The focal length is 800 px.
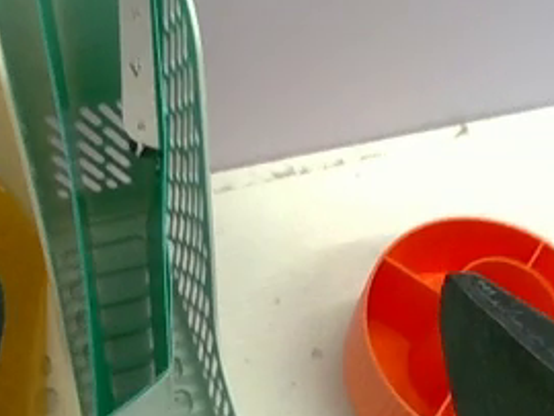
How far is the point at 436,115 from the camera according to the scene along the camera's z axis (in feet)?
2.117

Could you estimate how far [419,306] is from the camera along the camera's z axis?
484 mm

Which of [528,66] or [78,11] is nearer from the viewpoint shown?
[78,11]

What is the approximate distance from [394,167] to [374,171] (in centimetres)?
1.8

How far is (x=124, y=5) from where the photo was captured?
39.1 centimetres

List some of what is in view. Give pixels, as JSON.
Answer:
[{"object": "rack", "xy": [206, 376]}]

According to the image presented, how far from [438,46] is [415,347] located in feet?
0.703

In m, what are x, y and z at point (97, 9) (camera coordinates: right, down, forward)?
(-0.090, -0.099, 0.395)

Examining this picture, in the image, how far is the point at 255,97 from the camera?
1.816 feet

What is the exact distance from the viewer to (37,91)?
425 mm

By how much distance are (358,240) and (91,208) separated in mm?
193

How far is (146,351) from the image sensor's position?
51.1cm

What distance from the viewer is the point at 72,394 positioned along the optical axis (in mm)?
491

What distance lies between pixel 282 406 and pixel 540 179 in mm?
285

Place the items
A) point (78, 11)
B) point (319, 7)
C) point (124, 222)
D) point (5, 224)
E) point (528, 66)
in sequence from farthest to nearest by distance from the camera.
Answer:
point (528, 66) → point (124, 222) → point (319, 7) → point (5, 224) → point (78, 11)

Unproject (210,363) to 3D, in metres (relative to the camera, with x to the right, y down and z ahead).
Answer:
(-0.039, 0.090, 0.464)

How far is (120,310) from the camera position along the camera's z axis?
0.522m

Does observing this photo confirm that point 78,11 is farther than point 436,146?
No
